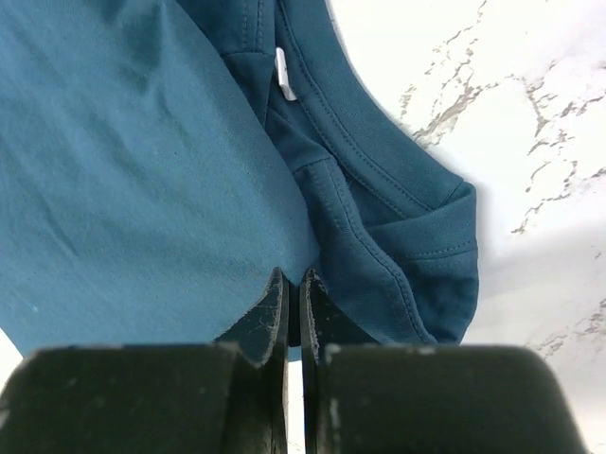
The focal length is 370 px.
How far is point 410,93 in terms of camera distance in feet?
0.461

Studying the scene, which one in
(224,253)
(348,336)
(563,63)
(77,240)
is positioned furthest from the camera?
(77,240)

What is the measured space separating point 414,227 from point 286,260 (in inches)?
2.03

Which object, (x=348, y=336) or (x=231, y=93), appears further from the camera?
(x=231, y=93)

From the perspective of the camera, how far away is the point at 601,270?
13.5 cm

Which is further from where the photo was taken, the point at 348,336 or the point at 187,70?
the point at 187,70

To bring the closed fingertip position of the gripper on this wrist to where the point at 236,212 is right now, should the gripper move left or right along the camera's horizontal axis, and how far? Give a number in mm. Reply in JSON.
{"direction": "left", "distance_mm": 25}

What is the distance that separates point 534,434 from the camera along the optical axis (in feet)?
0.095

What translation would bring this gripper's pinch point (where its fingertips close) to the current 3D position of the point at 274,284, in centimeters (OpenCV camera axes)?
(-0.7, -0.2, -2.3)

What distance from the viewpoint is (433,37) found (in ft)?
0.437

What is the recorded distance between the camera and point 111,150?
170 millimetres

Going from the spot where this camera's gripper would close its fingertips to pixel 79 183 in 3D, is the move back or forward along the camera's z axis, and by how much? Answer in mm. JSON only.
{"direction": "forward", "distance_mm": 30}

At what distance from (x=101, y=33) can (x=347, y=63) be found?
0.102 meters

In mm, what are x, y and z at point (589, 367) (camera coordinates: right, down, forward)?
(114, 55, 145)

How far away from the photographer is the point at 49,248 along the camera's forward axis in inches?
7.59

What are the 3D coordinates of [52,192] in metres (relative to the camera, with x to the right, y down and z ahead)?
(-0.125, -0.018, 0.184)

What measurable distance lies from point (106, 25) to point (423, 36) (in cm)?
12.5

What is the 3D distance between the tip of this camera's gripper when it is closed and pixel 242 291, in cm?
3.3

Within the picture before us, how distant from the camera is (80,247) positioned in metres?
0.188

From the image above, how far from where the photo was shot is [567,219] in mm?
134

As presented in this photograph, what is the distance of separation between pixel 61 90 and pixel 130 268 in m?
0.089

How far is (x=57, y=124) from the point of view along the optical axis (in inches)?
6.89

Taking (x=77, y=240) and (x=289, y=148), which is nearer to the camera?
(x=289, y=148)

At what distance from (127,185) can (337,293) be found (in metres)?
0.109

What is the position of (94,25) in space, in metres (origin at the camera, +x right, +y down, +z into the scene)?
(-0.085, -0.083, 0.150)

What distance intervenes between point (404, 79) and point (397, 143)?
24 mm

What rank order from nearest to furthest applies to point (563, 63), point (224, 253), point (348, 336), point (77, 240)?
point (348, 336)
point (563, 63)
point (224, 253)
point (77, 240)
